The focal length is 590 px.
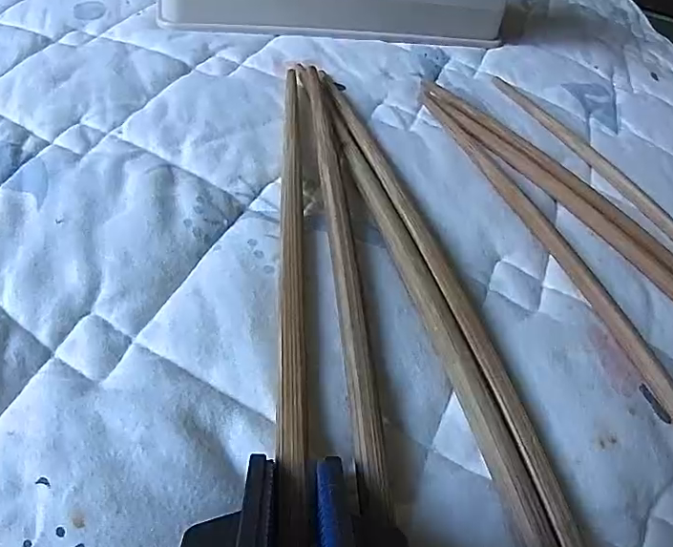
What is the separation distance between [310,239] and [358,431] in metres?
0.065

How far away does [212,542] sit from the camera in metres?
0.085

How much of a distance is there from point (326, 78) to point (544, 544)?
0.198m

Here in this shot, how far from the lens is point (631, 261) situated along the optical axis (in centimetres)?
19.8

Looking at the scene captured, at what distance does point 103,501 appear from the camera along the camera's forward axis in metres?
0.110

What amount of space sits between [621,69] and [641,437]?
0.290 metres

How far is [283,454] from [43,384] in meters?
0.060

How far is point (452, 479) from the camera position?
0.129 meters

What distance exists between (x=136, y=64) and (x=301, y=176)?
0.347ft

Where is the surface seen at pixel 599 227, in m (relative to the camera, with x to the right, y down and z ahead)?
(0.098, -0.018, 0.204)

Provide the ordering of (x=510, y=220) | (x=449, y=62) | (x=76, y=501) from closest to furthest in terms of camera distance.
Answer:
(x=76, y=501) < (x=510, y=220) < (x=449, y=62)

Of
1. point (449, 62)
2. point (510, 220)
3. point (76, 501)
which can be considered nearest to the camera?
point (76, 501)

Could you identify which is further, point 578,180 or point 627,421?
point 578,180

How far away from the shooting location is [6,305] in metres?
0.141

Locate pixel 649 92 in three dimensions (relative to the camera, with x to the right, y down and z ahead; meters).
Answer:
(0.202, -0.120, 0.330)

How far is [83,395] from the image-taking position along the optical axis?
12.7cm

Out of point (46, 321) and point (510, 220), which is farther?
point (510, 220)

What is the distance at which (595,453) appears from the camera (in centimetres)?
13.8

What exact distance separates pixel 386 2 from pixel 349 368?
212 mm

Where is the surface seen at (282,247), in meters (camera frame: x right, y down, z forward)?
(-0.015, -0.007, 0.168)

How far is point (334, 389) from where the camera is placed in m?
0.140

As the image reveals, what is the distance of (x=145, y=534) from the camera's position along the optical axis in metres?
0.107
